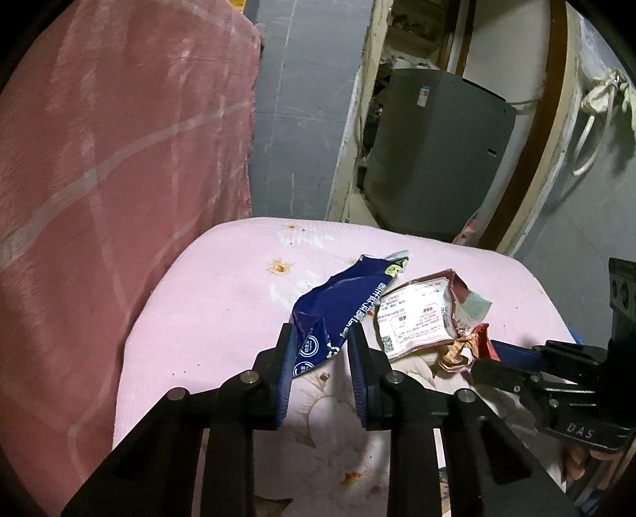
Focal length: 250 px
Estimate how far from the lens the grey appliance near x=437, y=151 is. The camera is 33 inches from the grey appliance near x=437, y=151.
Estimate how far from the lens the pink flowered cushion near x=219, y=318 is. The camera is 6 inches from the pink flowered cushion near x=219, y=318.
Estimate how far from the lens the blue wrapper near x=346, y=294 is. The camera is 6 inches from the blue wrapper near x=346, y=294.
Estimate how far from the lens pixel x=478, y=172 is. The camera is 36 inches from pixel x=478, y=172.
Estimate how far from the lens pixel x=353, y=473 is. The camera is 3 inches from pixel x=353, y=473.
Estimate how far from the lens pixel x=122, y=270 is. The camera is 5 inches from pixel x=122, y=270.
